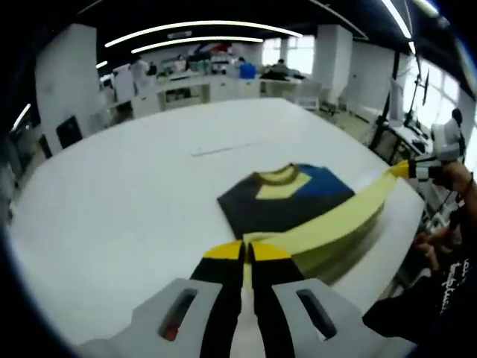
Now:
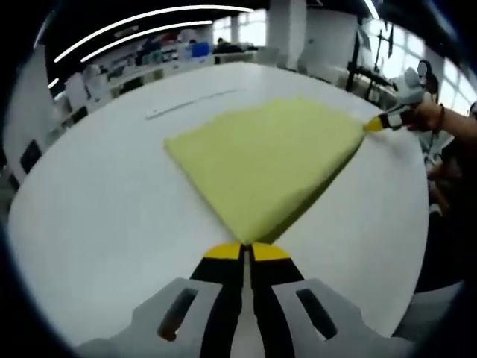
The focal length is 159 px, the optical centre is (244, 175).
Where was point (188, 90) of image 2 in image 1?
[228, 130]
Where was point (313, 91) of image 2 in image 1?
[333, 151]
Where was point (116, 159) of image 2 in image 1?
[164, 185]
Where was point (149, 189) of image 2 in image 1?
[189, 219]
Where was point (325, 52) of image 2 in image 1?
[366, 90]
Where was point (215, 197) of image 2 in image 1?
[228, 236]
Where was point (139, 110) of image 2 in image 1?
[184, 138]
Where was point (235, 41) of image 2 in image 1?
[282, 65]
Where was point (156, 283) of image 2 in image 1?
[183, 273]
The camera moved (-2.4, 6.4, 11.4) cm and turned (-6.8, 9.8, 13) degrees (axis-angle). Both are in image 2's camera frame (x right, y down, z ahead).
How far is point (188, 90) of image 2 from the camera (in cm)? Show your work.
Same point in image 1: (228, 130)
Lens distortion: too large to triangulate
Depth: about 44.9 cm
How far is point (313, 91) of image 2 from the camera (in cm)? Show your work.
Same point in image 1: (333, 151)
Lens distortion: too large to triangulate
Depth: about 44.9 cm
